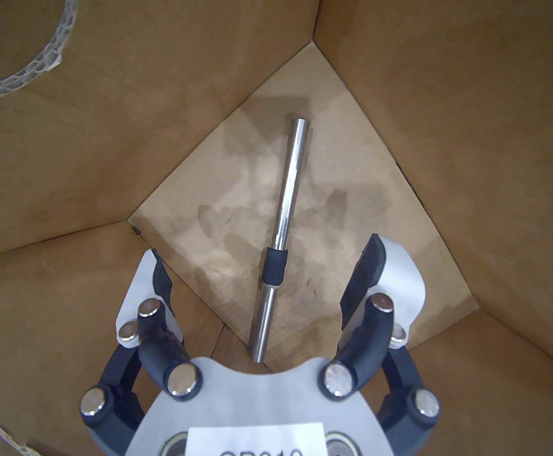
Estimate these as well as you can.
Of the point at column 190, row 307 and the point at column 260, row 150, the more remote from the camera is the point at column 190, row 307.
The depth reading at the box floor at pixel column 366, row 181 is 170 millimeters.
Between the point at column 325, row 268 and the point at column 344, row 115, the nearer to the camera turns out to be the point at column 344, row 115.
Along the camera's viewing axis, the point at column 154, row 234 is 202 millimeters out.
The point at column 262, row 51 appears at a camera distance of 119 millimeters.
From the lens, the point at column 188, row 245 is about 201 millimeters away.
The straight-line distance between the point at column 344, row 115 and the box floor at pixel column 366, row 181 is 56 millimeters.
